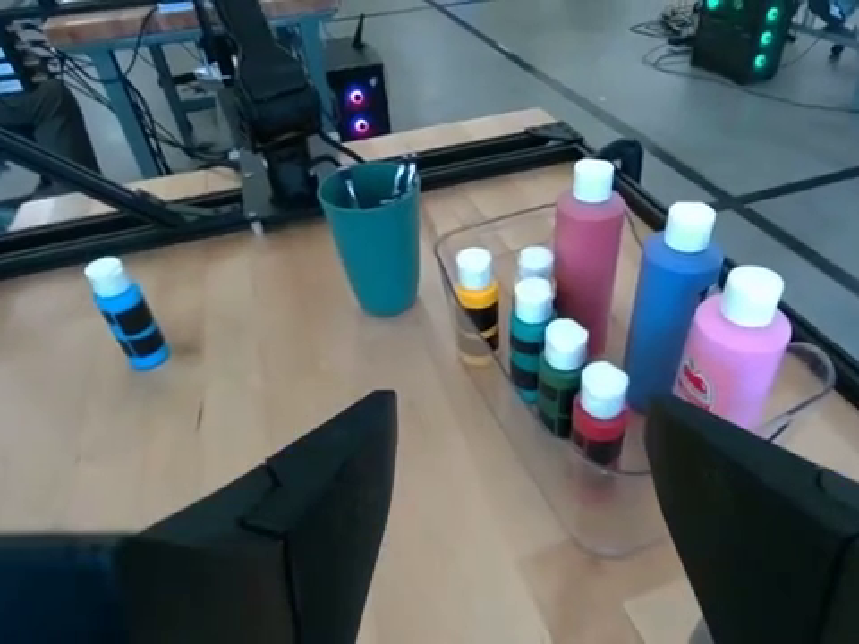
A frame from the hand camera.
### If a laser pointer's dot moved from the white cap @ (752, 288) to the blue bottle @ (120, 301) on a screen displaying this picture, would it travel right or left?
Left

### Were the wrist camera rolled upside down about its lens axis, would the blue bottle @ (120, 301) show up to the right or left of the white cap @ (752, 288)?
Right

